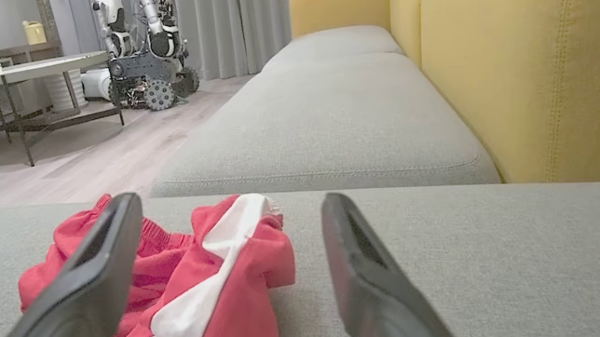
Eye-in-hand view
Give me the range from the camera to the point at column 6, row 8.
approx. 2960 mm
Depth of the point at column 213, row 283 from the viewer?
approx. 240 mm
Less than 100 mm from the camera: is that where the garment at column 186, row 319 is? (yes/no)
no
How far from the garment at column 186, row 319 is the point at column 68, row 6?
approx. 4233 mm
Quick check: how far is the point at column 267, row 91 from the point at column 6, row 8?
approx. 2831 mm
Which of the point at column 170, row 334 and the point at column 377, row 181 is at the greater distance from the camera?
the point at column 377, row 181
